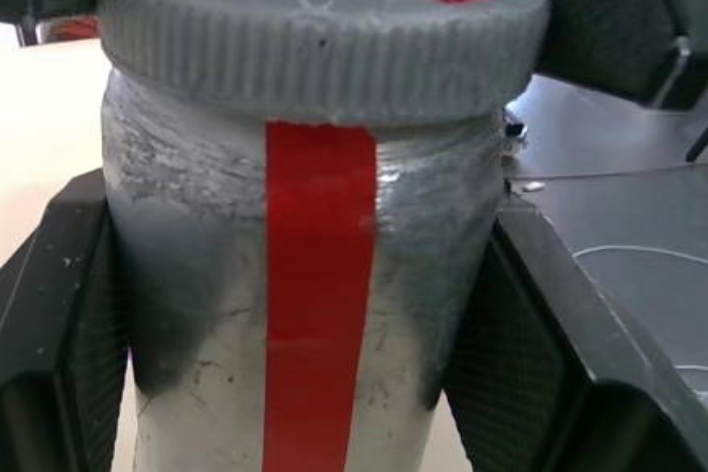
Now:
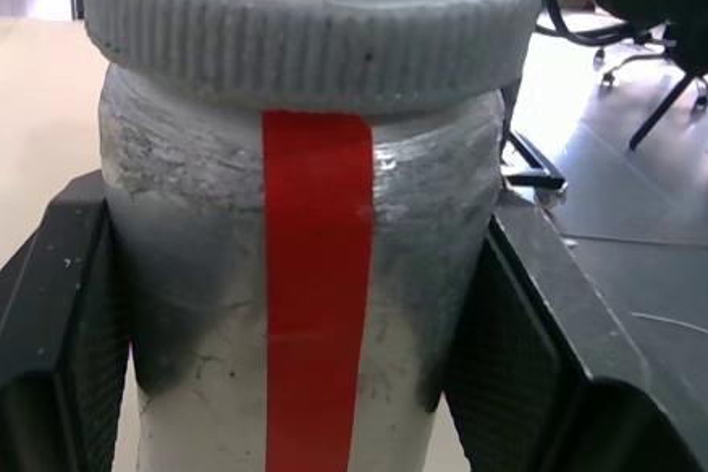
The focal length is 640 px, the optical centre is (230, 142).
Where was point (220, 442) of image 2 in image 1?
moved
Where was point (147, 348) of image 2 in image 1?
on the gripper
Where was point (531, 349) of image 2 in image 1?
on the gripper
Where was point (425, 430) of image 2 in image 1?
on the gripper
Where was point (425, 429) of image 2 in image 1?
on the gripper
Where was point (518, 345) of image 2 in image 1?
on the gripper
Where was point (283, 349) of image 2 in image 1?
on the gripper
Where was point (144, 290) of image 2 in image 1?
on the gripper
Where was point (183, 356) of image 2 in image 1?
on the gripper
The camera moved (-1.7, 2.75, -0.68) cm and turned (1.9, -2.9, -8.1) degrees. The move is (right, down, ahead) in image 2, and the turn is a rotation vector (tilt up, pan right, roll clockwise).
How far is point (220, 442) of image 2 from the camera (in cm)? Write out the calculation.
In image 1: it moved, so can't triangulate
Estimated depth: about 7.4 cm
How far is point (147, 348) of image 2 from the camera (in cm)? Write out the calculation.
In image 1: it moves with the camera, so can't triangulate
Estimated depth: about 7.6 cm
